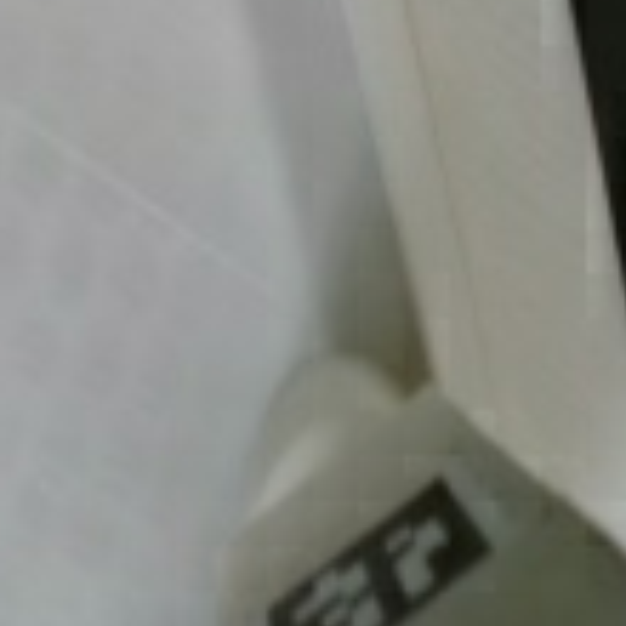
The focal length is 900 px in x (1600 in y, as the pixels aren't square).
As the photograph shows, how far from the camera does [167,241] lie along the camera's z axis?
0.490ft

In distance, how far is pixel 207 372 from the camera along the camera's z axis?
0.15 metres

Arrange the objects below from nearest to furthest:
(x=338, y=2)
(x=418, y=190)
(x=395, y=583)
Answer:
1. (x=395, y=583)
2. (x=418, y=190)
3. (x=338, y=2)

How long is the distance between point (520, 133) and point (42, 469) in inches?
3.31

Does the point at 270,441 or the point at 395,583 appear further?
the point at 270,441

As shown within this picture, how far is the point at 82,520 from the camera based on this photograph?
15.3cm

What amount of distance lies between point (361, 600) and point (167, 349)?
0.243 ft

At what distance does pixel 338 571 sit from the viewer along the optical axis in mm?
92

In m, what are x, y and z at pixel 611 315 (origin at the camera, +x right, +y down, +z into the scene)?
(0.043, 0.000, 0.126)

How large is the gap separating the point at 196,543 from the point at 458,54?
6.6cm

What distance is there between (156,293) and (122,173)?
0.01 meters

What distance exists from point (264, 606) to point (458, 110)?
0.05 meters

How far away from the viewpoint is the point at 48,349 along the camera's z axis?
15.1 cm

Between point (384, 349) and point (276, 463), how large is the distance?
0.069 ft

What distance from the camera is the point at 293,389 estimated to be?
15.1 centimetres

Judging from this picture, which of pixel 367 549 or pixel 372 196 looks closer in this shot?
pixel 367 549

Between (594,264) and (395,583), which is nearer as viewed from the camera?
(395,583)

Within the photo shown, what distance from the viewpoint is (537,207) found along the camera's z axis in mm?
125

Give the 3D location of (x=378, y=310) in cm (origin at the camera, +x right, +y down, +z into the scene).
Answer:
(1.1, 0.0, 15.1)

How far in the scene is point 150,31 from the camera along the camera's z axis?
0.15 metres

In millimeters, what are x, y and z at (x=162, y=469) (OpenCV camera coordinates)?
(-25, 15, 153)

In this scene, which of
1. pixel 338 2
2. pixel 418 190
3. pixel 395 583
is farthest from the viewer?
pixel 338 2

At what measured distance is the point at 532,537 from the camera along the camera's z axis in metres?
0.07
